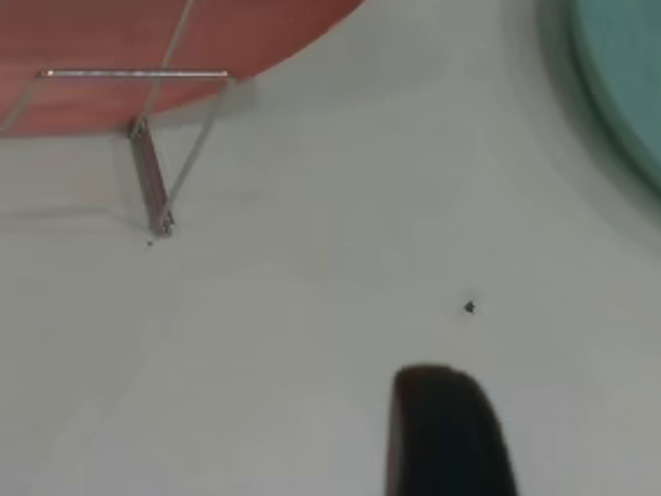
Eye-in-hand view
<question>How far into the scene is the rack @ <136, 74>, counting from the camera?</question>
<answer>0.421 meters.</answer>
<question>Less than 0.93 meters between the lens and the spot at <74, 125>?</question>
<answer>Yes.</answer>
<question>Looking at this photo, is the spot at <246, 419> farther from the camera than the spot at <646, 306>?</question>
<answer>No.</answer>
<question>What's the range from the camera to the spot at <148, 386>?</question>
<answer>0.416 meters.</answer>
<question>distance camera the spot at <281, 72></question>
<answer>0.481 meters.</answer>
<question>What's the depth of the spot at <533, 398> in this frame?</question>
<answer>0.465 meters.</answer>
